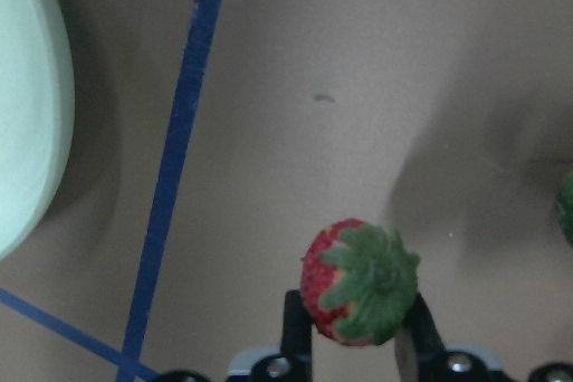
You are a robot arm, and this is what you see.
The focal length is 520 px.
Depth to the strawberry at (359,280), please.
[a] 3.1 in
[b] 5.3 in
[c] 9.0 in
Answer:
[b] 5.3 in
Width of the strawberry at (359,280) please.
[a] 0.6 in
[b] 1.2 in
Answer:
[b] 1.2 in
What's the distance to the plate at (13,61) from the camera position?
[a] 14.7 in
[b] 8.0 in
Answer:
[b] 8.0 in
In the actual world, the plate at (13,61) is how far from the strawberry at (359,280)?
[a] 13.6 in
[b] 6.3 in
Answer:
[b] 6.3 in
